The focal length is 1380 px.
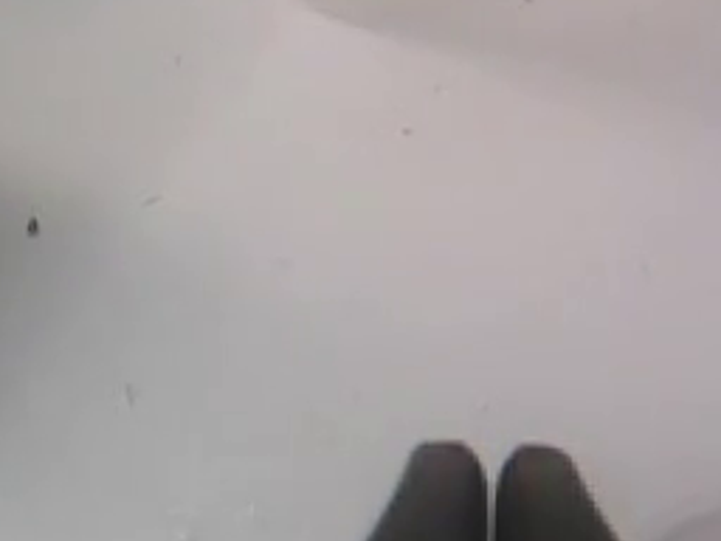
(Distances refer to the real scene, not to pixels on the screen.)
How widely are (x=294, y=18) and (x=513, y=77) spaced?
0.078 metres

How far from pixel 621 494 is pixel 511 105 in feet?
0.404

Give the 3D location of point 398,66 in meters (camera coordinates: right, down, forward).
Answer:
(0.011, -0.060, 0.404)

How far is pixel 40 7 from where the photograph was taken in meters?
0.462

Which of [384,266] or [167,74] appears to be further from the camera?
[167,74]

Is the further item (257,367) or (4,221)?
(4,221)

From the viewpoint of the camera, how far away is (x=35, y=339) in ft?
1.242

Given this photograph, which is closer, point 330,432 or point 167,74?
point 330,432

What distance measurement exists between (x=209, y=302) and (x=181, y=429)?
3.8 centimetres

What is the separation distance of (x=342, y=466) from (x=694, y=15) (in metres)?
0.164

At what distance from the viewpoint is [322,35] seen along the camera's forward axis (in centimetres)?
41.9

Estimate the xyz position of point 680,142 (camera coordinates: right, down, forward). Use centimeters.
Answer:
(8.4, -3.4, 36.1)

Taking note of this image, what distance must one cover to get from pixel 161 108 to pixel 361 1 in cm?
6.8

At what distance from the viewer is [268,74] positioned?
416mm

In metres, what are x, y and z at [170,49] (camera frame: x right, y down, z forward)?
(-0.059, -0.069, 0.434)

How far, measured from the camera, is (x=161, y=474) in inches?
13.50

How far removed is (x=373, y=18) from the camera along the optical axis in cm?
41.8

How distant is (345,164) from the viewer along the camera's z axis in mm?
387

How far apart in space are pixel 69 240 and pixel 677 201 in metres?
0.169

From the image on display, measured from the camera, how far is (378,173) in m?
0.381

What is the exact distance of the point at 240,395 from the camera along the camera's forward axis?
1.148 ft
